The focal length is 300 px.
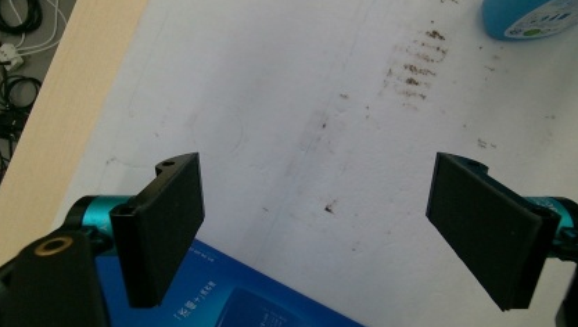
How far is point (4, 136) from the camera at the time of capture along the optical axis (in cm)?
105.3

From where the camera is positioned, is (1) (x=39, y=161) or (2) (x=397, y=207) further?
(1) (x=39, y=161)

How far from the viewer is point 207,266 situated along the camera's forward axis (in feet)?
0.801

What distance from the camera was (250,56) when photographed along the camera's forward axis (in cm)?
28.1

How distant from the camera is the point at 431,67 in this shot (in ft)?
0.862

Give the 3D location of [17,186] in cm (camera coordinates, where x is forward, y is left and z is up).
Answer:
(33.1, 30.0, -2.5)

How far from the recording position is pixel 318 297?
0.273 meters

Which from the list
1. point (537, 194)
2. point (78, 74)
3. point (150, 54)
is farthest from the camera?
point (78, 74)

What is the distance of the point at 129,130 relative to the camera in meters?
0.295

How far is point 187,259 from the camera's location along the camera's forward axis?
9.52 inches

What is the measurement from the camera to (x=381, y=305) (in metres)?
0.267

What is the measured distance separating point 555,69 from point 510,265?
27.0 centimetres

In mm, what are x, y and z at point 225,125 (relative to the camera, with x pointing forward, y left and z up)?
(284, 60, 36)

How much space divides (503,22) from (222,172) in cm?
26.4

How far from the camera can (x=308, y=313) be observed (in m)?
0.247

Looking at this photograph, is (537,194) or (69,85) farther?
(69,85)

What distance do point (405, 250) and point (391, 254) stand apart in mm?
13

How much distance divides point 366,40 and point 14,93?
133.8 centimetres

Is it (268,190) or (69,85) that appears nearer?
(268,190)

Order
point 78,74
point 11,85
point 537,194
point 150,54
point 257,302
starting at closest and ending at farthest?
point 257,302 < point 537,194 < point 150,54 < point 78,74 < point 11,85

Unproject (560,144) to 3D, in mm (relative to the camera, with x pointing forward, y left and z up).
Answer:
(251, -229, 16)

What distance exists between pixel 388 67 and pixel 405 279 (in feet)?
0.620

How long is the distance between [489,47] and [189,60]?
271 millimetres
